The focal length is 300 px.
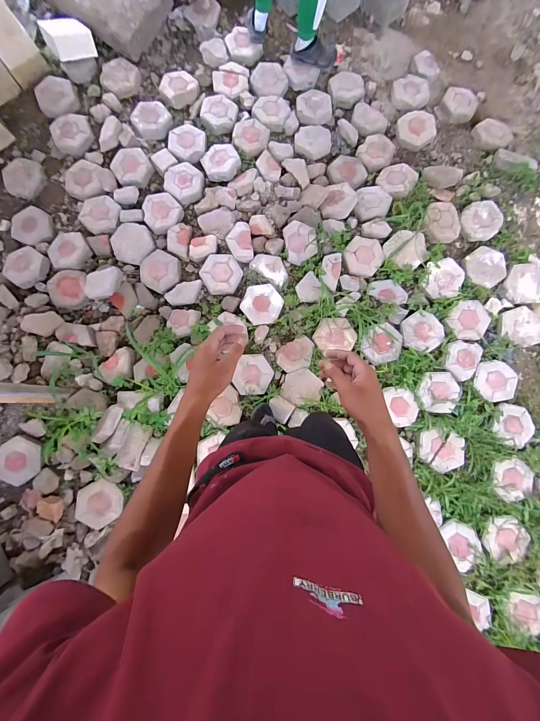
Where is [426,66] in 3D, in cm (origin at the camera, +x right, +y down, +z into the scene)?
(89.3, -167.8, 169.0)

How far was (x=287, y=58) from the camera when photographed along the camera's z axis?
1.745m

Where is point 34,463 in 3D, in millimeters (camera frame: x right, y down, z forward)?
(-1094, 480, 1375)

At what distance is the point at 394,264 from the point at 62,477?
1921mm

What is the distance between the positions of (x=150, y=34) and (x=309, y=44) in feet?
2.995

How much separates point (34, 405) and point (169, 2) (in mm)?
2368

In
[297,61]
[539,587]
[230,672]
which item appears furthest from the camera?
[297,61]

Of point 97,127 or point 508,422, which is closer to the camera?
point 508,422

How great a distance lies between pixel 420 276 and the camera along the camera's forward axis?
4.867ft

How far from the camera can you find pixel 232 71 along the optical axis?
5.644 feet

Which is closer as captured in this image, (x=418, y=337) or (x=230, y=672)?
(x=230, y=672)

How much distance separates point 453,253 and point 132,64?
2.091m

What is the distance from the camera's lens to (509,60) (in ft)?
5.856

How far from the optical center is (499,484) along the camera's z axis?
141.4 centimetres

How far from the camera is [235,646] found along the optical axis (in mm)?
158

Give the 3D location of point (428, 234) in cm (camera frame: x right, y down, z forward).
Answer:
(79.6, -63.0, 148.4)

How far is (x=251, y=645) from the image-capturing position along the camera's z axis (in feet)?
0.520

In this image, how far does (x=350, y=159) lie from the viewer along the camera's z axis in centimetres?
164.8

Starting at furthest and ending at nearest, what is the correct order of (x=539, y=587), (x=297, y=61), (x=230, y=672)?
1. (x=297, y=61)
2. (x=539, y=587)
3. (x=230, y=672)

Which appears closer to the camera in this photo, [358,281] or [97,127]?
[358,281]

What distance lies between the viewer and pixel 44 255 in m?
1.570

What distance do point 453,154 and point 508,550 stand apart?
2.050m

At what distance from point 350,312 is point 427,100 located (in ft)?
4.356
